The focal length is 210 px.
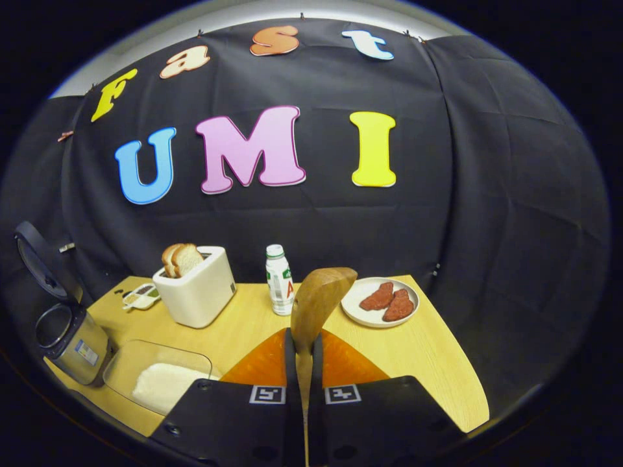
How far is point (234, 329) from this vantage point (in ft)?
1.415

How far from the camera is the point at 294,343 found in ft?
0.360

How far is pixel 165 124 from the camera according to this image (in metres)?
0.535

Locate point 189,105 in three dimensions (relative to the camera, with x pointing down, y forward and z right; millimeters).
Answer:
(-555, 529, -449)

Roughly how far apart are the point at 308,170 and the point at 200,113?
0.478 meters

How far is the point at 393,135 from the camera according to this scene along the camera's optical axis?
62.9cm

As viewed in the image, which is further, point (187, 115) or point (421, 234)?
point (421, 234)

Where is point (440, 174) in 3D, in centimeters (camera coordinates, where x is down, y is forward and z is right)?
(-26.8, 67.9, 51.8)

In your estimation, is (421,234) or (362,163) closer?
(362,163)

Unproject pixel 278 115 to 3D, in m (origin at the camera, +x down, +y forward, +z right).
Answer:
(-0.456, 0.588, -0.105)

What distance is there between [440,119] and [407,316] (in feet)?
2.763

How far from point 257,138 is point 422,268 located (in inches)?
34.15

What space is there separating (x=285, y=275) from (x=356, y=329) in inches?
8.63

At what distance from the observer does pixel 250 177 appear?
0.644m

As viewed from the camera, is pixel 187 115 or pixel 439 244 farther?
pixel 439 244

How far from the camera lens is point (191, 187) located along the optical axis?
62.8 centimetres

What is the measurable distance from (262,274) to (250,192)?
34.3 cm

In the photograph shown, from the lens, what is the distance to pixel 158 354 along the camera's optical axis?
0.243 m

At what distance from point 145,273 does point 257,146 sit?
2.496 feet

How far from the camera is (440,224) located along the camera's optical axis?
2.438 feet

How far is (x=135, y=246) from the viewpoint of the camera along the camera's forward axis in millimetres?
636
